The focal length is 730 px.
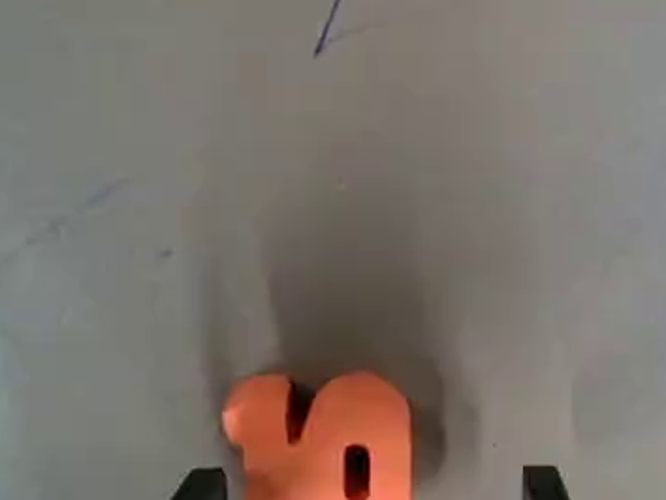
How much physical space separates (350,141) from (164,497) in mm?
97

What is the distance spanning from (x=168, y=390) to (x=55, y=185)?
0.052m

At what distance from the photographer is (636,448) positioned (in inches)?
6.61

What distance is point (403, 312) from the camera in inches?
6.42

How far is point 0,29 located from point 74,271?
0.052 m

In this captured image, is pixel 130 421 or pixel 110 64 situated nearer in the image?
pixel 110 64

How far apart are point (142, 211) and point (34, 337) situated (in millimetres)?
39

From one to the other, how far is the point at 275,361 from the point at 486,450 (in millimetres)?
54

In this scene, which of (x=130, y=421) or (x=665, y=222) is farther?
(x=130, y=421)

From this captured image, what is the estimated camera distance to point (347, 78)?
0.150 meters

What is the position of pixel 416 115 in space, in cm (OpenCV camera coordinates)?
(1.8, -2.8, 15.1)

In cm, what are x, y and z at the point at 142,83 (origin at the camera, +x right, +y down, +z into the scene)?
(-3.9, -3.4, 15.4)

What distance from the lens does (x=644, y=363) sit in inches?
6.38

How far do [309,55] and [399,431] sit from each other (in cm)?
8.1

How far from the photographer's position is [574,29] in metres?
0.144

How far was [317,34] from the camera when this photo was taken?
0.148 meters

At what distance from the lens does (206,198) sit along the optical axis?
15.9 cm

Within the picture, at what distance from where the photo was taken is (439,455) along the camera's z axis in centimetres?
17.2

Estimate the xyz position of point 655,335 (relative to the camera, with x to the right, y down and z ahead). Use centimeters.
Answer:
(7.4, 2.0, 16.0)

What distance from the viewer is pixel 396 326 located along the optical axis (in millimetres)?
164
